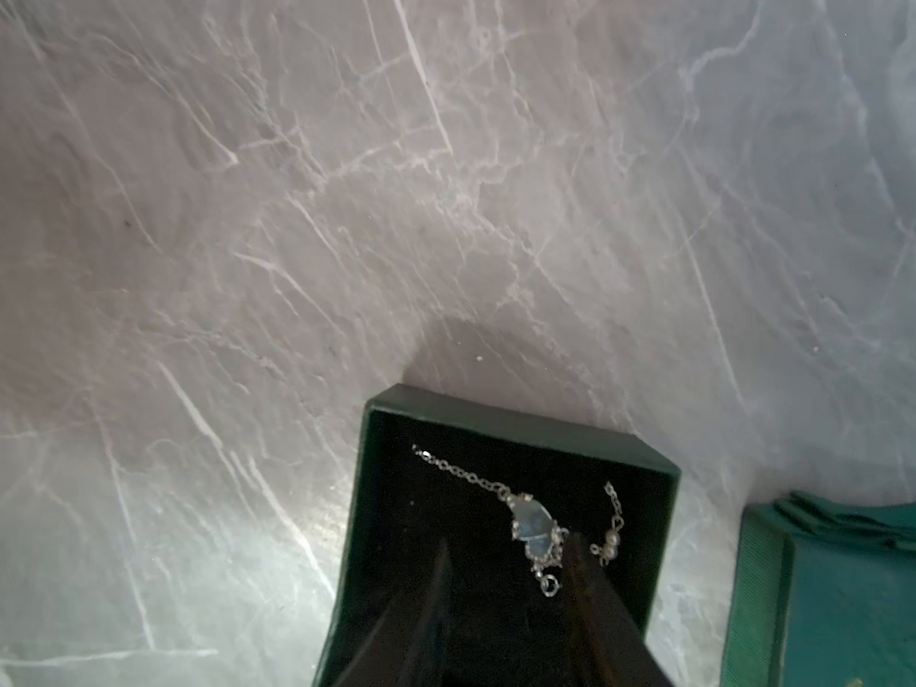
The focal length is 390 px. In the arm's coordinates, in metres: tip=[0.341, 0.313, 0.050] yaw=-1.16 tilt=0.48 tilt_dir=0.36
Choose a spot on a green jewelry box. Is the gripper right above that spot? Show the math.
Green jewelry box: pixel (897, 595)
Where the gripper would land: (505, 498)
Gap right in the image: about 0.117 m
Gap up in the image: about -0.022 m
Image right, in the arm's axes = (cos(yaw), sin(yaw)) = (cos(-1.16), sin(-1.16)) = (0.399, -0.917)
Image up, in the arm's axes = (-sin(yaw), cos(yaw)) = (0.917, 0.399)
Move = gap right * image right + gap up * image up = 0.117 * (0.399, -0.917) + (-0.022) * (0.917, 0.399) = (0.027, -0.116) m
New position = tip + move = (0.341, 0.313) + (0.027, -0.116) = (0.368, 0.197) m
Distance to move = sqrt(0.027^2 + (-0.116)^2) = 0.119 m
Lined up (within 0.02 m)? 0.119 >= 0.02, so no
